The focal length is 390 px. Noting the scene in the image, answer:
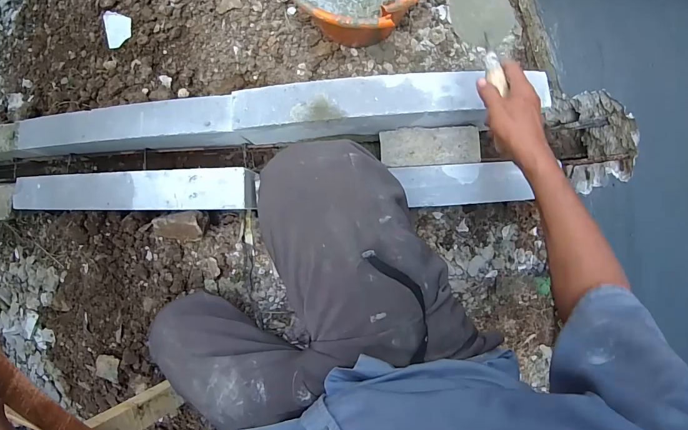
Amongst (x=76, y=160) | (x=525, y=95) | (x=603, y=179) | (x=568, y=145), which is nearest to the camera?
(x=525, y=95)

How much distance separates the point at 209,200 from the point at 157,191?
108mm

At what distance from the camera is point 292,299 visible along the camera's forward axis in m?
0.491

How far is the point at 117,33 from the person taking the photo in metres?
0.719

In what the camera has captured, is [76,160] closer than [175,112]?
No

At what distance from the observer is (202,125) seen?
70.0cm

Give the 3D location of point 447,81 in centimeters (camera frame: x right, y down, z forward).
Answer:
(18.7, -23.7, 64.7)

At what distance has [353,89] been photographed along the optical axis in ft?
2.140

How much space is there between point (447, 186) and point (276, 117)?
331 millimetres

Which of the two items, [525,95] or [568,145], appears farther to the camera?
[568,145]

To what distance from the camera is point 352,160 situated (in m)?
0.474

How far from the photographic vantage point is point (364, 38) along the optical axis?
72.8cm

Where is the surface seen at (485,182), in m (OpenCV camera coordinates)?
(0.265, -0.057, 0.688)

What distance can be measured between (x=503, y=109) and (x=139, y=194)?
63.2 cm

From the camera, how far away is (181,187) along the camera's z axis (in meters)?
0.665

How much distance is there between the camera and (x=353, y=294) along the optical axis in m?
0.440

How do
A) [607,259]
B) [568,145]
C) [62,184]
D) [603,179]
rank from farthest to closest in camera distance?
[568,145] → [62,184] → [603,179] → [607,259]

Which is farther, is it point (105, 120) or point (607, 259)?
point (105, 120)

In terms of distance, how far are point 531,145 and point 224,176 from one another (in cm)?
50.8

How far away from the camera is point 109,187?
2.138ft

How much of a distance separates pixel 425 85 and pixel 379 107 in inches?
3.76

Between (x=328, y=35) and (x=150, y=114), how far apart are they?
0.403 metres

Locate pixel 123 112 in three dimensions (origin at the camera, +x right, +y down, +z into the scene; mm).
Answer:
(-463, -206, 692)
